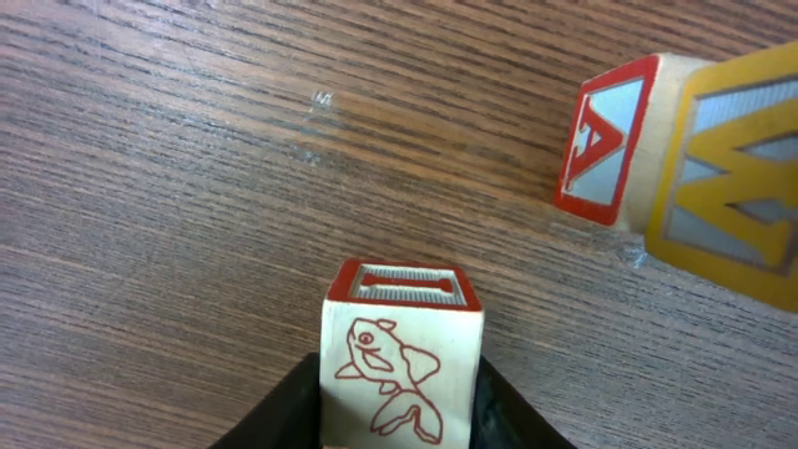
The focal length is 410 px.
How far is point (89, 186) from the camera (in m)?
0.101
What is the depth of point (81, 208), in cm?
10.2
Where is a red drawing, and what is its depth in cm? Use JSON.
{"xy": [392, 363], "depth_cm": 7.8}
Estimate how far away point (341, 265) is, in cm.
10.4
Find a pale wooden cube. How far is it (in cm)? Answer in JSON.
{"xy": [403, 317], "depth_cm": 7.7}
